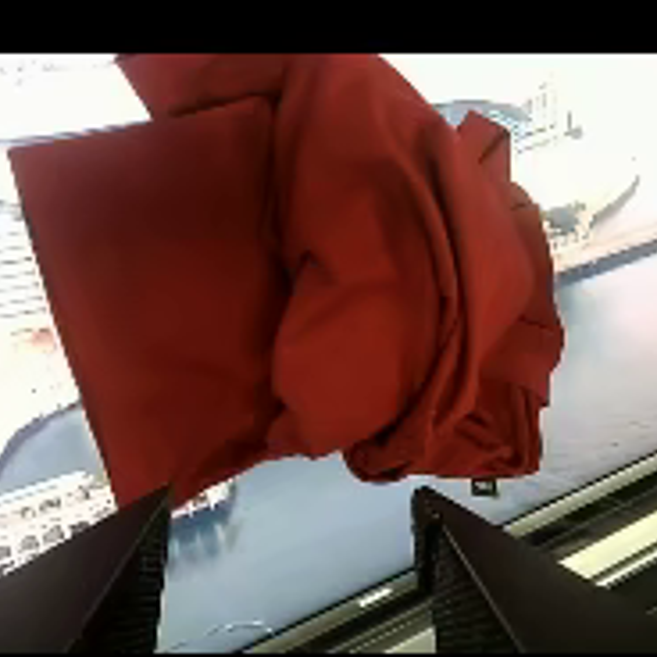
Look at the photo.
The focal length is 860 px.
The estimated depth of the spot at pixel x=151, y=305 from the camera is 37.3 centimeters.
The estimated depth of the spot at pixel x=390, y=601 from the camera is 53.0 centimeters.
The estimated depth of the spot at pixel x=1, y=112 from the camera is 35.5 centimeters.
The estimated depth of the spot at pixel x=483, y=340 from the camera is 39.2 centimeters.
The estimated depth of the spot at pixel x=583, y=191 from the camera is 52.8 centimeters.
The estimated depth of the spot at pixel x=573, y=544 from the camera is 59.9 centimeters.
